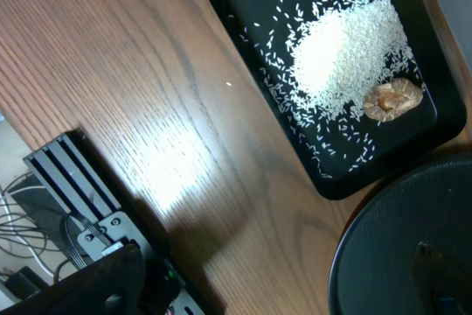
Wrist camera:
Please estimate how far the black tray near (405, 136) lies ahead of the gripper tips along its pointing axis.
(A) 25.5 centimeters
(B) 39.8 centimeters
(A) 25.5 centimeters
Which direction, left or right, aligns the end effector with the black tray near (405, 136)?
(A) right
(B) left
(A) right
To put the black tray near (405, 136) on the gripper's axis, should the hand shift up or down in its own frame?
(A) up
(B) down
(B) down
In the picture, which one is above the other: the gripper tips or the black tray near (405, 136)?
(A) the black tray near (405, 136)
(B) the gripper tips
(A) the black tray near (405, 136)
